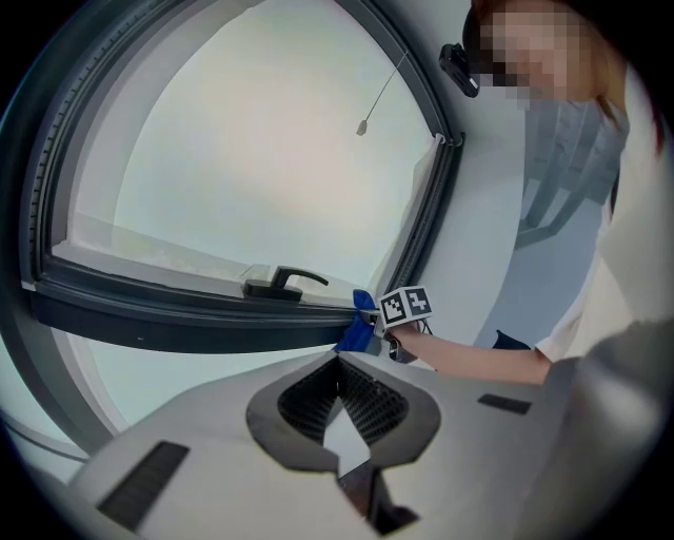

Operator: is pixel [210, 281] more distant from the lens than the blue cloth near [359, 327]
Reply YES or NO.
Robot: NO
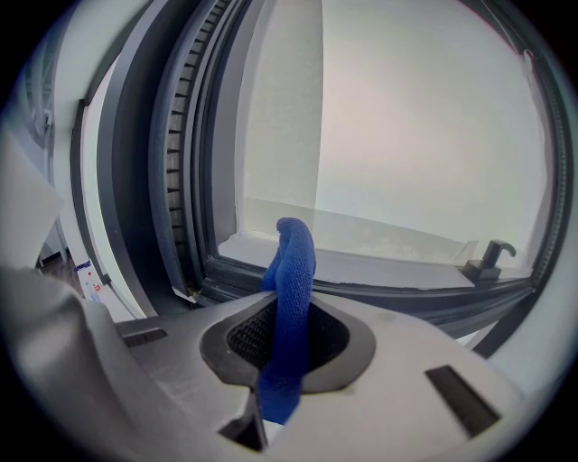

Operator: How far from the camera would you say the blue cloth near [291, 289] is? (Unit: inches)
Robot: 3.1 in
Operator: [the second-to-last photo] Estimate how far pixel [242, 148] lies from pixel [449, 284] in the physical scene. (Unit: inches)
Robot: 24.3 in
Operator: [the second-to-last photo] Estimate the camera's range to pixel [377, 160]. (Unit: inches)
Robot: 13.9 in
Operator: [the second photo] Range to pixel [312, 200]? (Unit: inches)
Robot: 5.6 in
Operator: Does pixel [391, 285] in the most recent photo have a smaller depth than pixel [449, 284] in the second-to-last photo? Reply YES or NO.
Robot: YES
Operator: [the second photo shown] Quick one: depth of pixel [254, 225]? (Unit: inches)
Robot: 6.4 in
